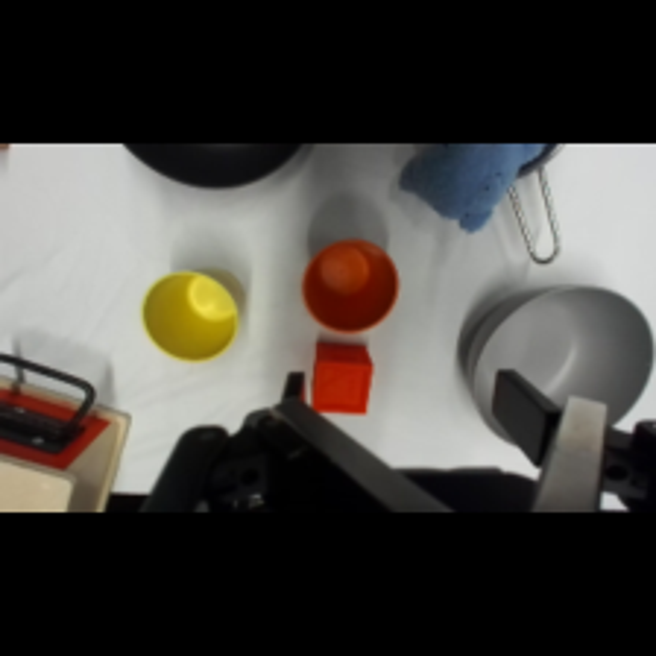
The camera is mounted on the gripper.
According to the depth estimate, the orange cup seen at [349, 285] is thirty-seven centimetres from the camera.
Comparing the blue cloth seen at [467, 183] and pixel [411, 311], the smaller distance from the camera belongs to the blue cloth seen at [467, 183].
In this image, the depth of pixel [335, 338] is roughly thirty-nine centimetres.
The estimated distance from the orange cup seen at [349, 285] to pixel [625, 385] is thirty-one centimetres.
